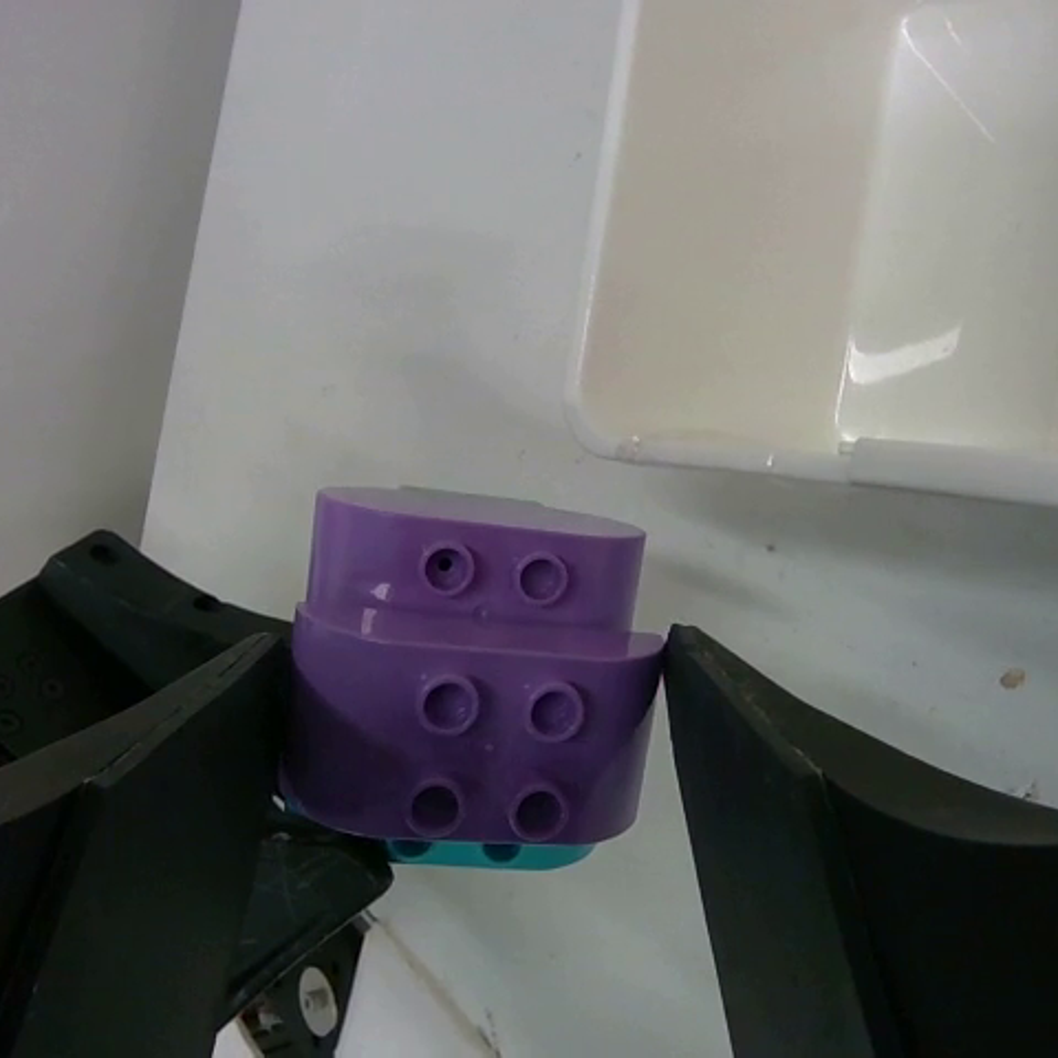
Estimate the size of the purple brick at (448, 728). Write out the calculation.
True size ≈ 5.4 cm
Edges: (292, 713), (645, 748)
Apparent size = √((645 - 292)² + (748 - 713)²) = 355 px
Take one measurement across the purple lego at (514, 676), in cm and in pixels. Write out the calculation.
True size ≈ 5.4 cm
Edges: (293, 651), (652, 693)
Apparent size = √((652 - 293)² + (693 - 651)²) = 361 px
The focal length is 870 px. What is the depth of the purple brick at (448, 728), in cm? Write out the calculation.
Depth = focal length · true size / apparent size = 870 · 5.4 / 355 = 13.2 cm
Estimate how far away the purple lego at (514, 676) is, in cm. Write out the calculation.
Depth = focal length · true size / apparent size = 870 · 5.4 / 361 = 13.0 cm
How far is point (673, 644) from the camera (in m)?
0.14
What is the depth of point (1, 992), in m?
0.07
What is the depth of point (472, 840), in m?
0.13
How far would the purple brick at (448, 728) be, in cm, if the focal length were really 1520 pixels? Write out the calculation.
Depth = focal length · true size / apparent size = 1520 · 5.4 / 355 = 23.1 cm
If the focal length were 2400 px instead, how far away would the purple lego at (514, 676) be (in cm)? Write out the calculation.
Depth = focal length · true size / apparent size = 2400 · 5.4 / 361 = 35.9 cm
